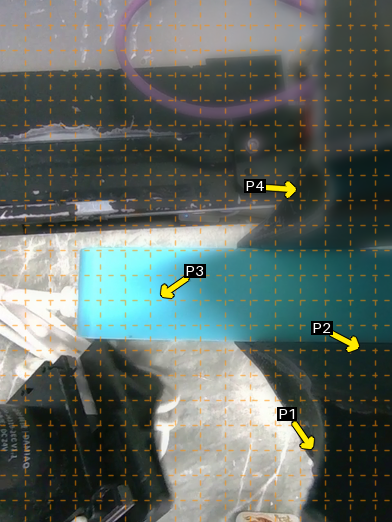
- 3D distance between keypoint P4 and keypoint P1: 2 in
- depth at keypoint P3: 5 in
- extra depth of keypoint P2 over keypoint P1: 1 in
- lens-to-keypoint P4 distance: 3 in
